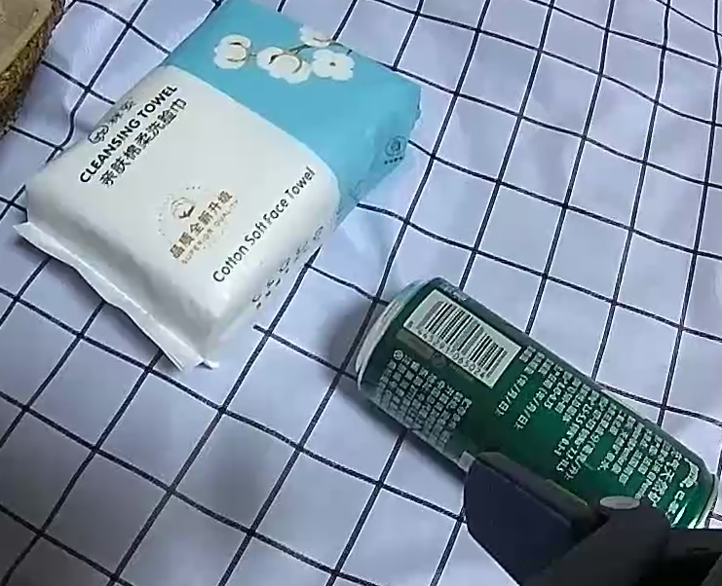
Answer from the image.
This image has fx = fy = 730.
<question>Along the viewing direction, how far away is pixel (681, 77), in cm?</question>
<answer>That's 35cm.</answer>
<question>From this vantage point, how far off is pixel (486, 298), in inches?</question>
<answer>Somewhere near 12in.</answer>
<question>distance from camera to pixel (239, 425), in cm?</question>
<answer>The depth is 27cm.</answer>
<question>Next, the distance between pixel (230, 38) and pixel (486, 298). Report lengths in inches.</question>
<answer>Approximately 6in.</answer>
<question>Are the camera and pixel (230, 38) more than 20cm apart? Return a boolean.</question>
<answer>True</answer>
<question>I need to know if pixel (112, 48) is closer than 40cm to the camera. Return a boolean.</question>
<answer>True</answer>
